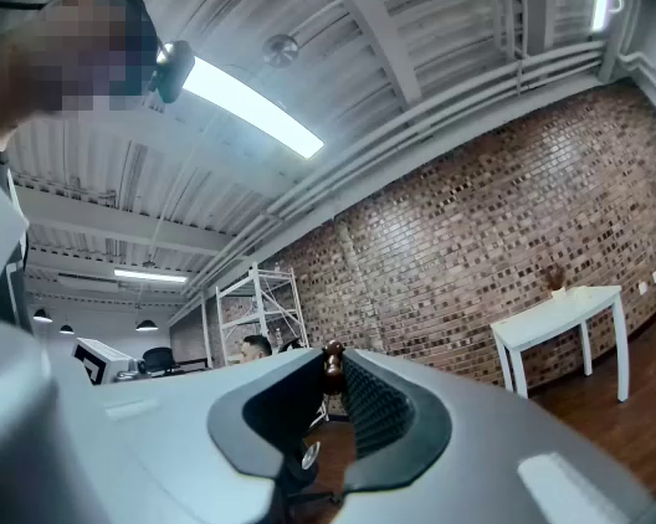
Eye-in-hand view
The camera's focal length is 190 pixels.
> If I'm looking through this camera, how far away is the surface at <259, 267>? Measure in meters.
3.00 m
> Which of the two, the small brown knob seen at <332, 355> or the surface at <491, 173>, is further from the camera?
the surface at <491, 173>
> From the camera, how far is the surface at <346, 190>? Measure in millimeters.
2163 mm
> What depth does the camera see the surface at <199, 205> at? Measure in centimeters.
224 cm
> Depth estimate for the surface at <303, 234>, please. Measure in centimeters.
248 cm
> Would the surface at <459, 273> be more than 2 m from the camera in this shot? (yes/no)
no
